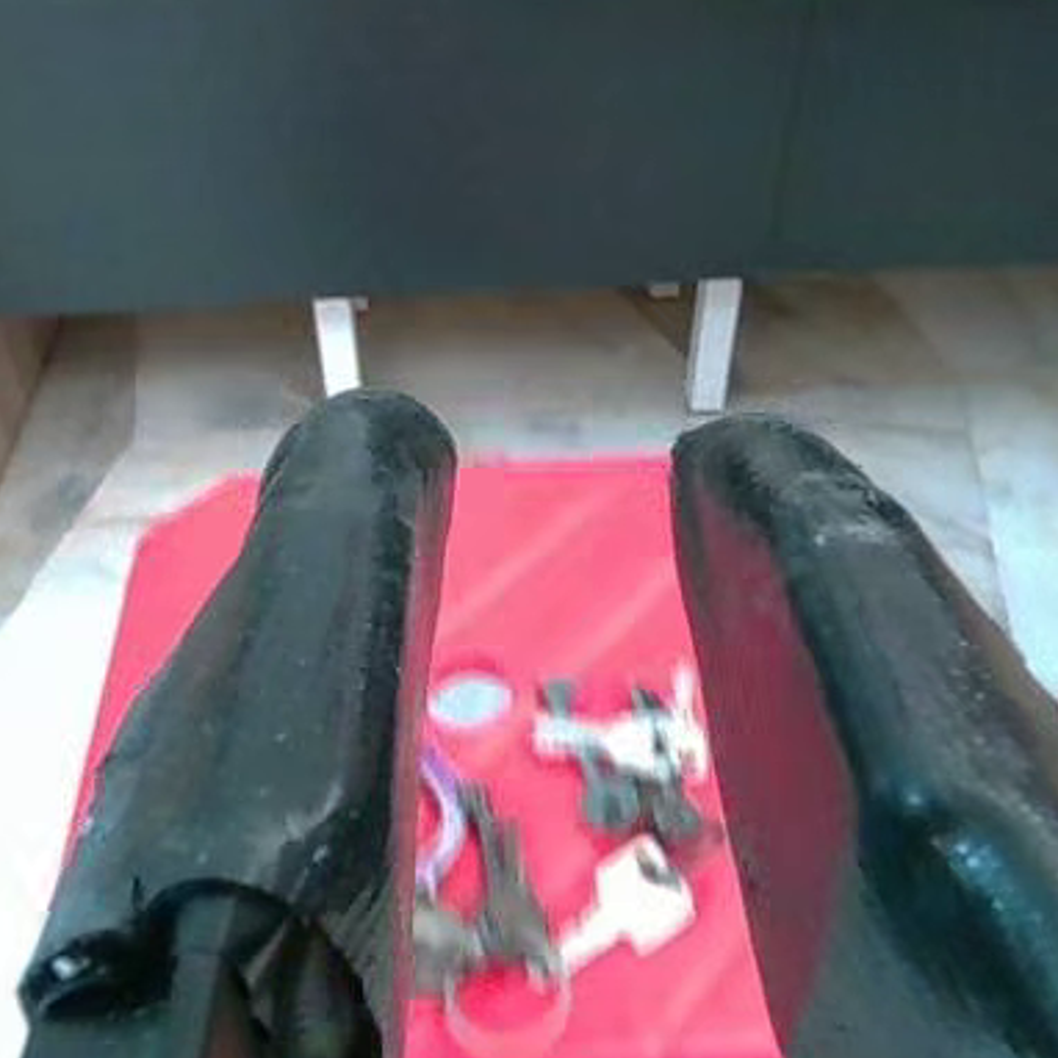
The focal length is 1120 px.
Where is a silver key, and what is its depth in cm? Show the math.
Position in the image: (643, 907)
Endpoints: (561, 951), (678, 872)
Size in pixels = √((678 − 561)² + (951 − 872)²) = 141 px
Real size ≈ 4.1 cm
Distance = focal length × real size ÷ size in pixels = 1120 × 4.1 ÷ 141 = 32.6 cm
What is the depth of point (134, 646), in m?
0.409
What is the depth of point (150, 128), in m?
0.898
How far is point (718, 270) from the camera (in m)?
1.022
